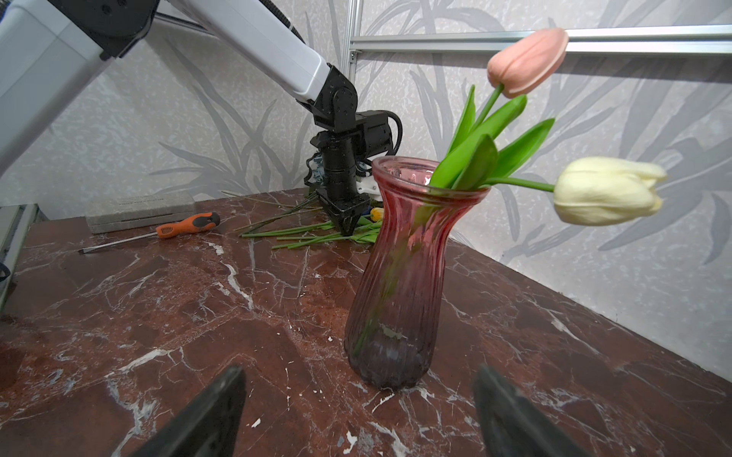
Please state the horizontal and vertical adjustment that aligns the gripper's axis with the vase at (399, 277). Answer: Go 0.040 m right and 0.049 m down.
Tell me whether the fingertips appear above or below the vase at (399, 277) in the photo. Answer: The fingertips appear below the vase at (399, 277) in the photo.
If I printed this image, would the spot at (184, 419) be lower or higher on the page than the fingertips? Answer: In the image, the spot at (184, 419) appears lower than the fingertips.
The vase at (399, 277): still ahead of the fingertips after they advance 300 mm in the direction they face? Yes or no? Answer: no
